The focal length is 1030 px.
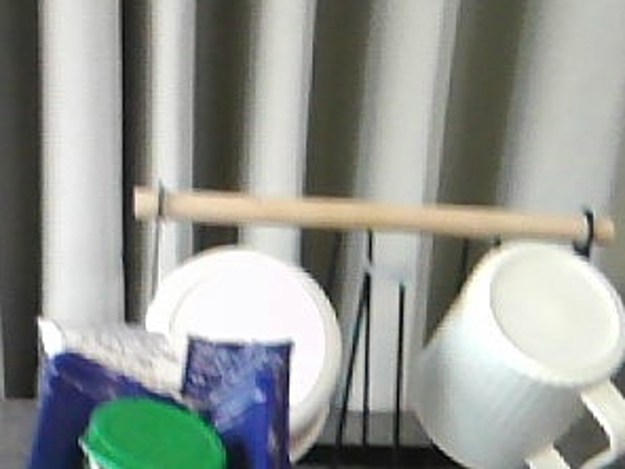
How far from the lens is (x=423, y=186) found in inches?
25.63

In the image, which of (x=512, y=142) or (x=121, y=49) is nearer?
(x=121, y=49)

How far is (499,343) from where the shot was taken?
45.5 cm

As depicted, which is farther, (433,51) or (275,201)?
(433,51)

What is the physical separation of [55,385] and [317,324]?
0.213m

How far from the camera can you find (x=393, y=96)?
63.8 cm

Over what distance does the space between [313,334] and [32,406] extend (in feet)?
0.990

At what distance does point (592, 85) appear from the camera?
661mm

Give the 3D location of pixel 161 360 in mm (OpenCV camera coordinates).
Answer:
(-37, 31, 255)

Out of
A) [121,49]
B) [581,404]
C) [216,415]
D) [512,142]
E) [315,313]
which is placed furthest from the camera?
[512,142]

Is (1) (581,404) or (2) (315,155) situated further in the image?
(2) (315,155)

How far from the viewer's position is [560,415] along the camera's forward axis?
1.547 ft

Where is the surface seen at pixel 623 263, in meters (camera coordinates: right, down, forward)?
(0.219, 0.020, 0.731)

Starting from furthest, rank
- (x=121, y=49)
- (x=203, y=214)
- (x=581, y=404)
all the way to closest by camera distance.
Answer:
(x=121, y=49) → (x=203, y=214) → (x=581, y=404)

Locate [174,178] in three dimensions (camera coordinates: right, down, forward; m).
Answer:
(-0.084, -0.034, 0.629)

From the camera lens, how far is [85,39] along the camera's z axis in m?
0.605

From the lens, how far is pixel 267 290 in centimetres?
44.2

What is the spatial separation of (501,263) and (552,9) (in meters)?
0.242

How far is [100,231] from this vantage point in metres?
0.642

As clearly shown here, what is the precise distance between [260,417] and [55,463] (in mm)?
47

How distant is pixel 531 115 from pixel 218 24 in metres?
0.209

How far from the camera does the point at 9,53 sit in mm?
639

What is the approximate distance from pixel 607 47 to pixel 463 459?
0.288 meters
